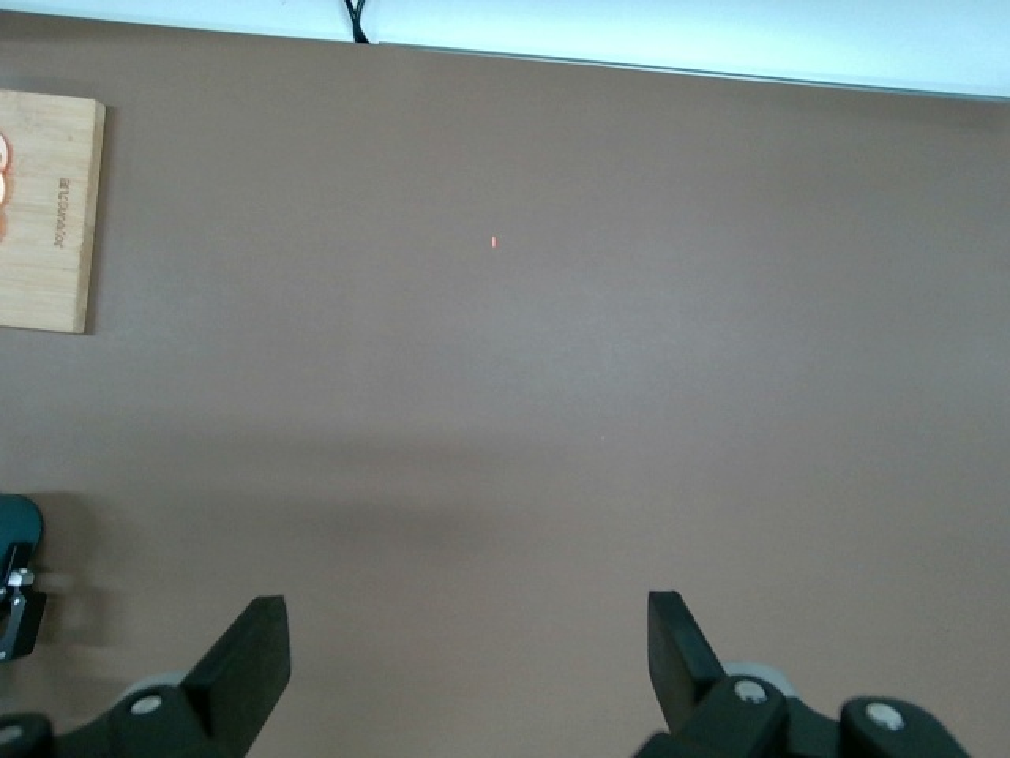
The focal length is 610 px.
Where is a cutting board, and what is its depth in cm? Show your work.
Position in the image: (51, 135)
Endpoints: (33, 327), (53, 96)
Apparent size = √((53 − 33)² + (327 − 96)²) = 232 px
Actual size ≈ 23.5 cm
Distance = focal length × actual size / apparent size = 610 × 23.5 / 232 = 61.8 cm
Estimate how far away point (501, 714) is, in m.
0.628
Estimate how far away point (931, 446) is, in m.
0.627
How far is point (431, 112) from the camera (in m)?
0.627
